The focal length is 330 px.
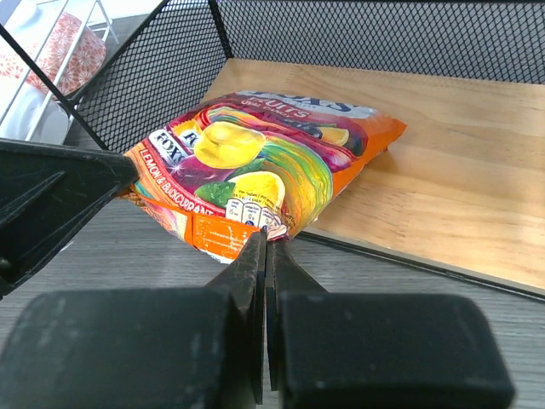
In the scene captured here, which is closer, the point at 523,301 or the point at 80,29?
the point at 523,301

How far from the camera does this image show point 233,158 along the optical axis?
0.16m

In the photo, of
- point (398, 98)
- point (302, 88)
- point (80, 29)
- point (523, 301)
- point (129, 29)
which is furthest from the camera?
point (129, 29)

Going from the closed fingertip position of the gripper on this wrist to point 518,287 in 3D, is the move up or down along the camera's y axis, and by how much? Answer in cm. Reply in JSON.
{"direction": "down", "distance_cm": 2.5}

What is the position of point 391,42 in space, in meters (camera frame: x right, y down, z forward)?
(0.105, -0.145, 0.296)

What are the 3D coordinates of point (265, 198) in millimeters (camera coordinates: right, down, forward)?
(-4, -3, 142)

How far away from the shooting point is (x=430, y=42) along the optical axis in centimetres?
28.5

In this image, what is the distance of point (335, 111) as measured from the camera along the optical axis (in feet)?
0.65

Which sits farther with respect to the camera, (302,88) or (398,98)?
(302,88)

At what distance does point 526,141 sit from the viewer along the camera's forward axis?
0.21 metres

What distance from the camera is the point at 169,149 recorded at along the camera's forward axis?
7.31 inches

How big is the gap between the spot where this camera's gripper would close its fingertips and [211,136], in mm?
71

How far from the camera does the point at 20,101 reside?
0.26 m

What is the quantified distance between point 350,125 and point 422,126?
0.244 feet

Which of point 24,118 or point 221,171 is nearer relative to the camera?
point 221,171

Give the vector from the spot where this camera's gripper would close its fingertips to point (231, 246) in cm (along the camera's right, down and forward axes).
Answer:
(-1.6, 0.1, 0.2)

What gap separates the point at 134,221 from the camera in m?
0.25

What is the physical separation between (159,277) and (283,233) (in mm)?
125

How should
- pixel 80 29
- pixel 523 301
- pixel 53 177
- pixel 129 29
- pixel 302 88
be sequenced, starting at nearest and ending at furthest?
pixel 53 177, pixel 523 301, pixel 302 88, pixel 80 29, pixel 129 29

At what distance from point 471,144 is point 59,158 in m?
0.23

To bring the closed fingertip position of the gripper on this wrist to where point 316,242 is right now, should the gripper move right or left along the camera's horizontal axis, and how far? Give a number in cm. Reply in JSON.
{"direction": "right", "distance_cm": 3.0}

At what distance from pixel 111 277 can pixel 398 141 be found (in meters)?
0.22

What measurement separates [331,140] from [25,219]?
0.15m

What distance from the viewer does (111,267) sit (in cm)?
23.6

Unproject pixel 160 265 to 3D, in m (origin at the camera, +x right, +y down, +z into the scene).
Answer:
(-0.078, 0.042, 0.230)

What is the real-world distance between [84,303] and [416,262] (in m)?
0.19

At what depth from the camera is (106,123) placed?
0.21 meters
